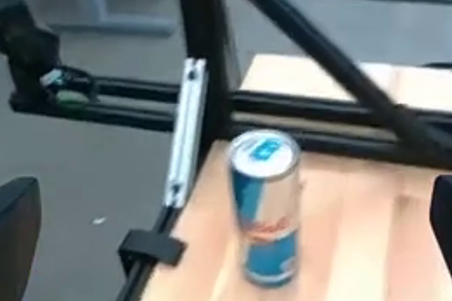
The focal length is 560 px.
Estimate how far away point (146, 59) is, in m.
2.421
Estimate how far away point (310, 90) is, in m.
0.684
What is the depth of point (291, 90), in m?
0.690
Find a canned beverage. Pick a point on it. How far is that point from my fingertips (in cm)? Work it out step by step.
Where the fingertips would meet: pixel (243, 195), depth: about 10.9 cm
Canned beverage: pixel (265, 154), depth: about 42.1 cm
Forward = object depth - fingertip depth = 42.1 - 10.9 = 31.2 cm
Right of the fingertips: about 4.7 cm
Down from the fingertips: about 2.3 cm
Distance = sqrt(forward^2 + right^2 + down^2) = sqrt(31.2^2 + 4.7^2 + 2.3^2) = 31.6 cm
